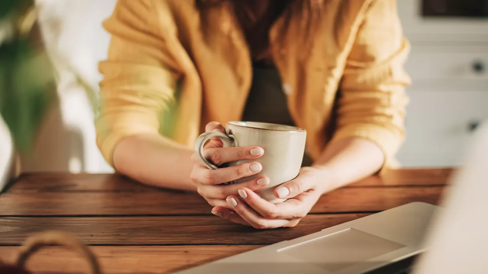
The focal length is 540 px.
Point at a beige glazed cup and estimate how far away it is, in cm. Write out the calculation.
Pixel: (273, 145)
Endpoints: (200, 135), (301, 160)
Apparent size = sqrt((301 - 200)**2 + (160 - 135)**2) = 104 px
True size ~ 11.2 cm
Distance = focal length * true size / apparent size = 540 * 11.2 / 104 = 58.2 cm
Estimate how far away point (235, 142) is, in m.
0.593
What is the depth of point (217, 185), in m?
0.621
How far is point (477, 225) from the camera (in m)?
0.444
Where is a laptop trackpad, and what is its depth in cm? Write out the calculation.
Pixel: (341, 249)
Endpoints: (278, 251), (404, 245)
Apparent size = sqrt((404 - 278)**2 + (251 - 245)**2) = 126 px
True size ~ 12.6 cm
Distance = focal length * true size / apparent size = 540 * 12.6 / 126 = 54.0 cm
